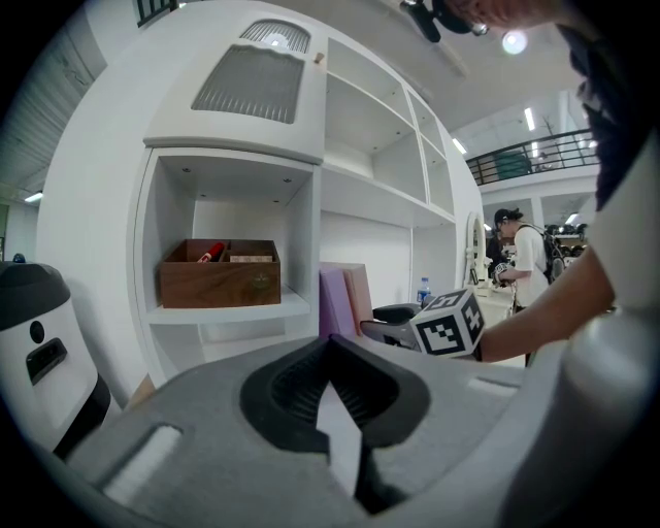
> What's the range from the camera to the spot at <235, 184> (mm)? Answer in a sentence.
In camera coordinates, the spot at <235, 184> has a depth of 273 mm.
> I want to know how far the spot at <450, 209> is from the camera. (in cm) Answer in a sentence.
Relative to the camera, the spot at <450, 209> sits at a depth of 60.4 cm.
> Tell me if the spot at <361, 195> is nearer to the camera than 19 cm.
No.
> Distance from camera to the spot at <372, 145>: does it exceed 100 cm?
No.
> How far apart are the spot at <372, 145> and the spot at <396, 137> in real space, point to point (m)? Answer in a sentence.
The straight-line distance between the spot at <372, 145> and the spot at <396, 137> is 0.107 m.
